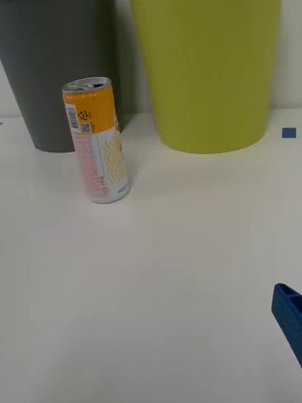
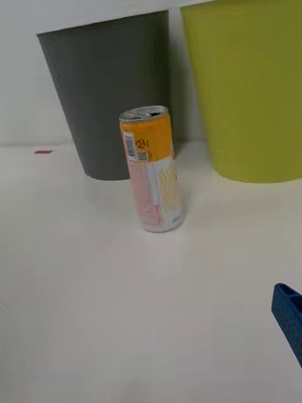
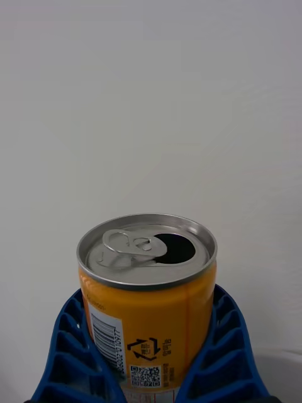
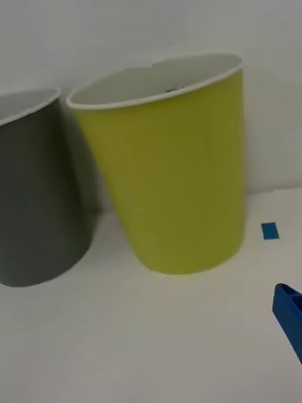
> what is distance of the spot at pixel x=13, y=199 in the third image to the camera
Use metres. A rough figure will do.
0.30m
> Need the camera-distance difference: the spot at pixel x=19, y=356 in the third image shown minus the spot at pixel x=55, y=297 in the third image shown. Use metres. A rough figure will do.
0.08m
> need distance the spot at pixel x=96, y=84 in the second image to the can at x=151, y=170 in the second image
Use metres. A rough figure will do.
0.18m
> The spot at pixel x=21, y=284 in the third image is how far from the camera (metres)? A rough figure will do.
0.32m
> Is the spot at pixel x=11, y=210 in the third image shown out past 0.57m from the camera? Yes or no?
No
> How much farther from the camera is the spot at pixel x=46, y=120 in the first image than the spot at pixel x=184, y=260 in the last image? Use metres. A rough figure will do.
0.09m
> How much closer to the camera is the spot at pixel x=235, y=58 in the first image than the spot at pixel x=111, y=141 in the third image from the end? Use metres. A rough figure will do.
0.11m
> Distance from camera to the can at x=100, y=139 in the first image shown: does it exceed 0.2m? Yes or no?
Yes
